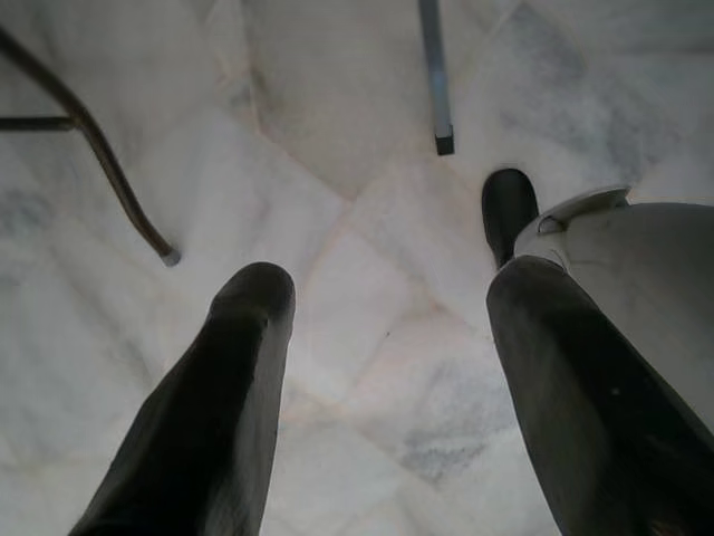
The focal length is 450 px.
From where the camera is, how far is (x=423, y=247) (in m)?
0.612

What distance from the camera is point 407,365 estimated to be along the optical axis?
25.70 inches

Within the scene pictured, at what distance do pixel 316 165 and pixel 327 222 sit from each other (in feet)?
0.259

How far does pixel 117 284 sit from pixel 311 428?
0.386 meters

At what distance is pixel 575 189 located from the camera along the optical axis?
1.877ft

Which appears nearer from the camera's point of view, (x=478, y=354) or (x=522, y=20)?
(x=522, y=20)

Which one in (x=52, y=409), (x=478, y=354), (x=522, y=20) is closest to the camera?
(x=522, y=20)

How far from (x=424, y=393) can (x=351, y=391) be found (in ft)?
0.358

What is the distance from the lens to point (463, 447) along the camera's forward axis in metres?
0.667

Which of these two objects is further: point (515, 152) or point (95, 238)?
point (95, 238)

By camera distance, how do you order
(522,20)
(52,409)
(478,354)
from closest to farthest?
(522,20), (478,354), (52,409)

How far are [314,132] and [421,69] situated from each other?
159 millimetres

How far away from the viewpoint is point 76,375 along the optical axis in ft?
2.588

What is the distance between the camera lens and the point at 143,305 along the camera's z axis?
70.5cm

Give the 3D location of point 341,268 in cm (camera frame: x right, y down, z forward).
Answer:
(-3.1, -0.2, 63.6)

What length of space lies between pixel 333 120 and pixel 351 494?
578mm

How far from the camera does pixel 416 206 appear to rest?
23.65 inches

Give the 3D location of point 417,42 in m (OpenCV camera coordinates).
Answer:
(0.067, -0.282, 0.551)

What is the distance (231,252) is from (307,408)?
0.878 feet

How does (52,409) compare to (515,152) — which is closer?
(515,152)

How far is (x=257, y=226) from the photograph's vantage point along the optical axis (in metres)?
0.639

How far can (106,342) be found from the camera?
74.6cm

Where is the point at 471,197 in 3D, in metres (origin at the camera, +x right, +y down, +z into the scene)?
(0.142, -0.096, 0.589)
